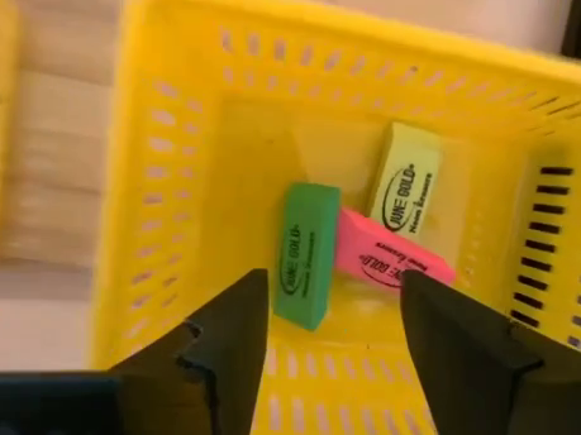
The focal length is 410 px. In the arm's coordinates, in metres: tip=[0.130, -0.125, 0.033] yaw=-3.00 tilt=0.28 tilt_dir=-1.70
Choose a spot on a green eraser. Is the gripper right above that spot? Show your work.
Green eraser: at (304, 253)
Going straight down, the gripper lands at: (328, 264)
Error right in the picture ≈ -0.007 m
Error up in the picture ≈ 0.003 m
Picture right, in the arm's axes = (cos(yaw), sin(yaw)) = (cos(-3.00), sin(-3.00)) = (-0.990, -0.141)
Picture up, in the arm's axes = (-sin(yaw), cos(yaw)) = (0.141, -0.990)
Move = error right · picture right + error up · picture up = -0.007 · (-0.990, -0.141) + 0.003 · (0.141, -0.990) = (0.007, -0.002) m
Target = tip + move = (0.130, -0.125) + (0.007, -0.002) = (0.137, -0.127) m
Distance to move = √(0.007² + (-0.002)²) = 0.007 m
Lined up (within 0.02 m)? 0.007 < 0.02, so yes
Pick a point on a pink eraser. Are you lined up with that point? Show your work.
Pink eraser: at (382, 262)
Going straight down, the gripper lands at: (328, 264)
Error right in the picture ≈ 0.020 m
Error up in the picture ≈ 0.000 m
Picture right, in the arm's axes = (cos(yaw), sin(yaw)) = (cos(-3.00), sin(-3.00)) = (-0.990, -0.141)
Picture up, in the arm's axes = (-sin(yaw), cos(yaw)) = (0.141, -0.990)
Move = error right · picture right + error up · picture up = 0.020 · (-0.990, -0.141) + 0.000 · (0.141, -0.990) = (-0.020, -0.003) m
Target = tip + move = (0.130, -0.125) + (-0.020, -0.003) = (0.110, -0.128) m
Distance to move = √((-0.020)² + (-0.003)²) = 0.02022 m
Lined up (within 0.02 m)? 0.02022 ≥ 0.02, so no
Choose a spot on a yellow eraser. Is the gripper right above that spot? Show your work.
Yellow eraser: at (404, 185)
Going straight down, the gripper lands at: (328, 264)
Error right in the picture ≈ 0.030 m
Error up in the picture ≈ 0.026 m
Picture right, in the arm's axes = (cos(yaw), sin(yaw)) = (cos(-3.00), sin(-3.00)) = (-0.990, -0.141)
Picture up, in the arm's axes = (-sin(yaw), cos(yaw)) = (0.141, -0.990)
Move = error right · picture right + error up · picture up = 0.030 · (-0.990, -0.141) + 0.026 · (0.141, -0.990) = (-0.026, -0.030) m
Target = tip + move = (0.130, -0.125) + (-0.026, -0.030) = (0.104, -0.155) m
Distance to move = √((-0.026)² + (-0.030)²) = 0.040 m
Lined up (within 0.02 m)? 0.040 ≥ 0.02, so no
